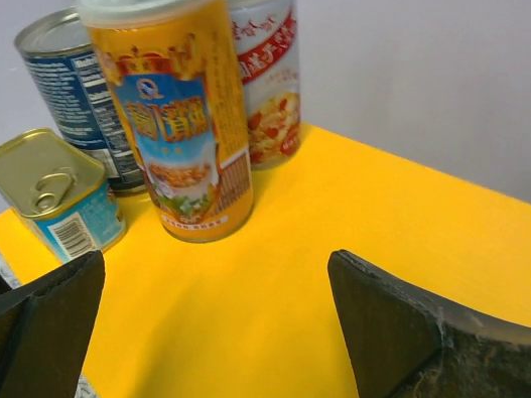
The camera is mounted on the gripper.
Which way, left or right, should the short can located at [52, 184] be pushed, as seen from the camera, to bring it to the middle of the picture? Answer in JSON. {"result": "right"}
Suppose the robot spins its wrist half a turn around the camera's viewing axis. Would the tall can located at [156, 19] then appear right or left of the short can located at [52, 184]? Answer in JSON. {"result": "left"}
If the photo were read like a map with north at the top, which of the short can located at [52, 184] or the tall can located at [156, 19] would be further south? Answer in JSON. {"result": "the short can"}
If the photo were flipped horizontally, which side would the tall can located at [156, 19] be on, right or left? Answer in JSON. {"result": "right"}
